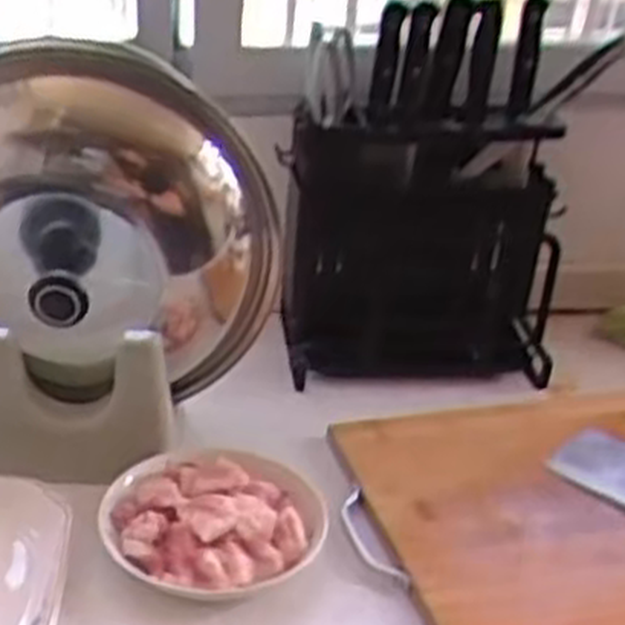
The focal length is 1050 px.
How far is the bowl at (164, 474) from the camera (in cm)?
82.3
